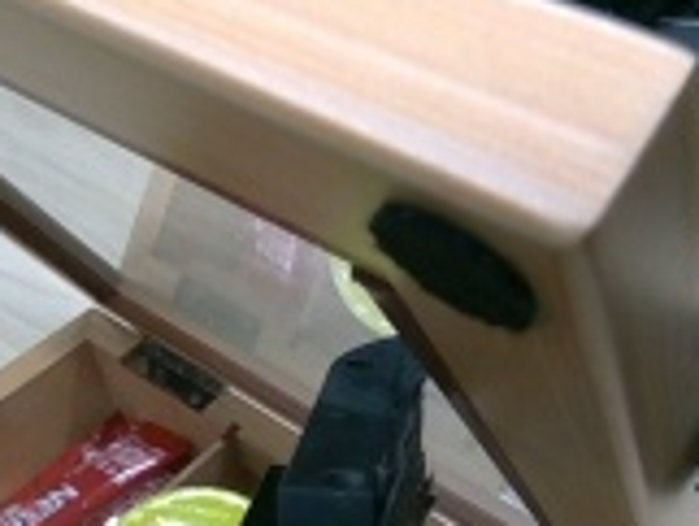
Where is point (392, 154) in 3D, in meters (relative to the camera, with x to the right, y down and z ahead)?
(0.002, -0.005, 0.049)

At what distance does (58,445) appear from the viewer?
0.34m

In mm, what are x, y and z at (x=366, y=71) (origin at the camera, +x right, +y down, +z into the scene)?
(1, -10, 52)

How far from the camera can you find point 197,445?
321 millimetres

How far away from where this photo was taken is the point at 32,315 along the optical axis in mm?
457

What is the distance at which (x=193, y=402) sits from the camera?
1.025 feet

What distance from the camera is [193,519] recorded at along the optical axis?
27.4cm

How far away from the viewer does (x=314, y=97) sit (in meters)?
0.05

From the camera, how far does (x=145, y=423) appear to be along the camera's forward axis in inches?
13.29

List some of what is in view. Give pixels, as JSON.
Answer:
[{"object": "lid", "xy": [219, 23]}]

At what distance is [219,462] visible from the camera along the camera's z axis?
29.8cm
